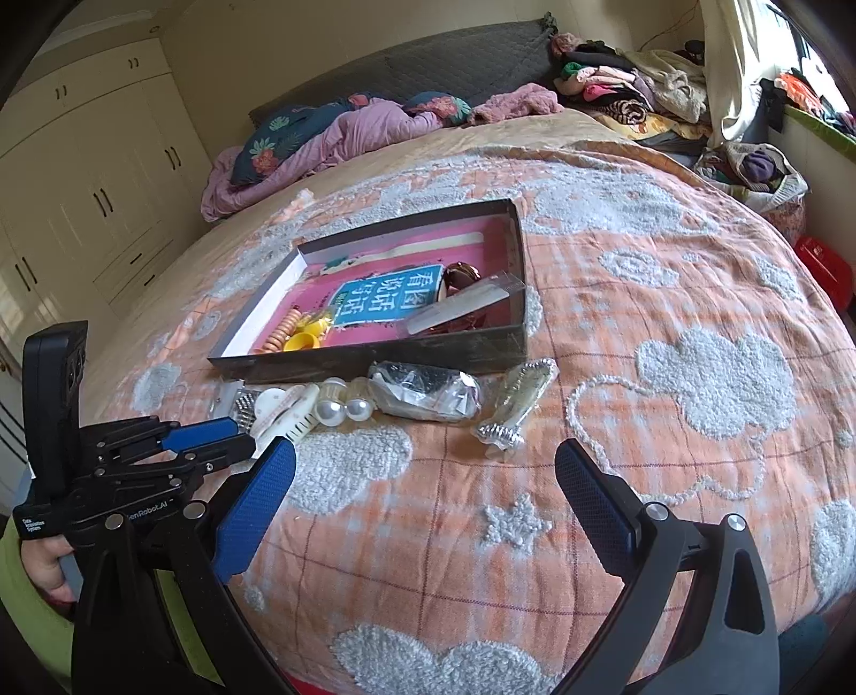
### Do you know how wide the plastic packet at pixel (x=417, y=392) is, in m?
~0.035 m

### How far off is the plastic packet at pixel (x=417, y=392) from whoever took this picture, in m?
~0.207 m

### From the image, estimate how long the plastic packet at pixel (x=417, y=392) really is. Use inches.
~2.8 in

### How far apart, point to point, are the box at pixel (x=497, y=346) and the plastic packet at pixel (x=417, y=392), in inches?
~2.3 in

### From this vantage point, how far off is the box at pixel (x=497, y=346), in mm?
~204 mm

